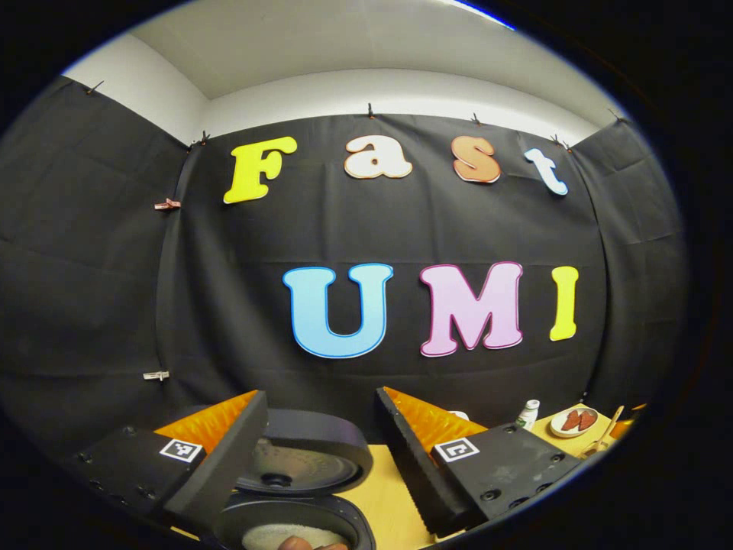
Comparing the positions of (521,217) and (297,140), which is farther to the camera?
(297,140)

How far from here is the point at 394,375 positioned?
694 millimetres

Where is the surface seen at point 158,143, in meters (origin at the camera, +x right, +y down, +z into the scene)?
(-0.825, -0.649, 0.591)

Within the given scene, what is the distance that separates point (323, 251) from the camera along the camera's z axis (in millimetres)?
761

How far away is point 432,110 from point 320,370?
1312 millimetres

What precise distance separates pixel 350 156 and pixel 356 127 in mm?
198

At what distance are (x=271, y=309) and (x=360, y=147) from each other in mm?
759

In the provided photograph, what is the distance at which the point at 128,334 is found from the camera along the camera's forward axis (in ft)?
1.570

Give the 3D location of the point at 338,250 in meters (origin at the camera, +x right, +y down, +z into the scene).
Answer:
(-0.087, -0.089, 0.765)

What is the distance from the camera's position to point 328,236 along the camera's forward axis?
759mm

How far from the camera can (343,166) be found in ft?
2.685

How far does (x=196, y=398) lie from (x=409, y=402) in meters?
0.910

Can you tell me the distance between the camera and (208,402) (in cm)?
62.8

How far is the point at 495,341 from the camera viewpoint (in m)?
0.687

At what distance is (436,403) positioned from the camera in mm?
668

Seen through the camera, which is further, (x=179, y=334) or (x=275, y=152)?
(x=275, y=152)
